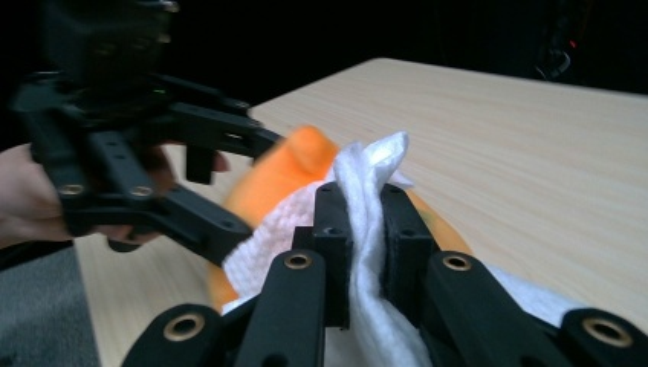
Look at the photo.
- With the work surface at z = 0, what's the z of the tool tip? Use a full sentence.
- To bring its tips level with the work surface, the hand must descend 12.9 centimeters.
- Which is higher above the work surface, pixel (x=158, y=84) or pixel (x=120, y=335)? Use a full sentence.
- Of pixel (x=158, y=84) and pixel (x=120, y=335), pixel (x=158, y=84) is higher.
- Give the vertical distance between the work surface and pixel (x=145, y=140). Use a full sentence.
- Relative to the work surface, the height of pixel (x=145, y=140) is 13.1 centimeters.
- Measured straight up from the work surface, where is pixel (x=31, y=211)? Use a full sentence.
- Measured up from the work surface, pixel (x=31, y=211) is at 11.4 centimeters.
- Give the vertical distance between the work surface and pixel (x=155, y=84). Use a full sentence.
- Relative to the work surface, the height of pixel (x=155, y=84) is 15.2 centimeters.
